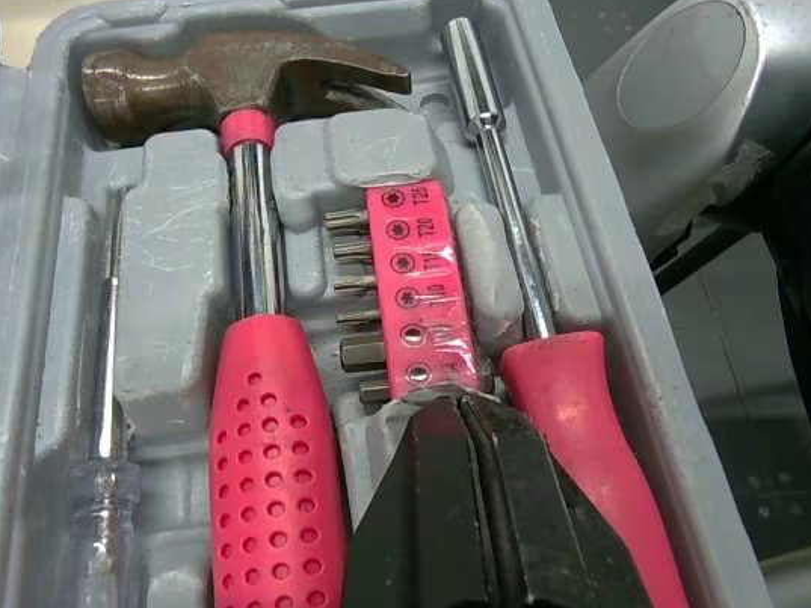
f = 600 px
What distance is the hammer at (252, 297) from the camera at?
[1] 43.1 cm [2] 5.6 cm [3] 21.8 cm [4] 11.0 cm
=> [4] 11.0 cm
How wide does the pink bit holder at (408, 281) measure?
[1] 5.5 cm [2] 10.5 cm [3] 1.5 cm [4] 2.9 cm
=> [3] 1.5 cm
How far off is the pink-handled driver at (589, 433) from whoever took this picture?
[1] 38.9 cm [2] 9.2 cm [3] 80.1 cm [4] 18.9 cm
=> [2] 9.2 cm
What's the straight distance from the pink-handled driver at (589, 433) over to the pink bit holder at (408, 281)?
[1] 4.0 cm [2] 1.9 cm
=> [1] 4.0 cm
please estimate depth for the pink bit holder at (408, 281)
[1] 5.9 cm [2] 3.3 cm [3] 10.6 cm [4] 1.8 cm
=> [3] 10.6 cm
